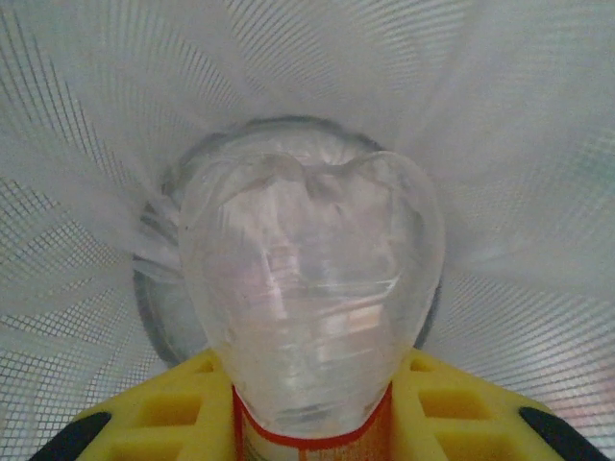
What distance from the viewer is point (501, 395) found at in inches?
2.56

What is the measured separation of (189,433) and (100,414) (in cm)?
1.7

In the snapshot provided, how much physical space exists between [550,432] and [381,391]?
2.7 cm

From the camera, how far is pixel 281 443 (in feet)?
0.191

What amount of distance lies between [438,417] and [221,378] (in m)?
0.042

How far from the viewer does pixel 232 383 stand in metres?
0.074

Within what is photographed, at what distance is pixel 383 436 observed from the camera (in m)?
0.060

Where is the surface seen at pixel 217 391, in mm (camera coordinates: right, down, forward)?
(-17, 30, 71)

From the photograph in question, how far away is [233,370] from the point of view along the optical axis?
0.072 m

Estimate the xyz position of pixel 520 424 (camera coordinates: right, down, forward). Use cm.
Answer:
(3.2, 3.0, 5.7)

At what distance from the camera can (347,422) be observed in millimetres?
61

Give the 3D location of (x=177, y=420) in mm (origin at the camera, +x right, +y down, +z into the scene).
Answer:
(-23, 33, 66)

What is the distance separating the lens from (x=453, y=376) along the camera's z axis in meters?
0.072

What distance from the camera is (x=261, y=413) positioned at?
0.218 feet

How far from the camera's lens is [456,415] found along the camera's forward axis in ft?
0.213
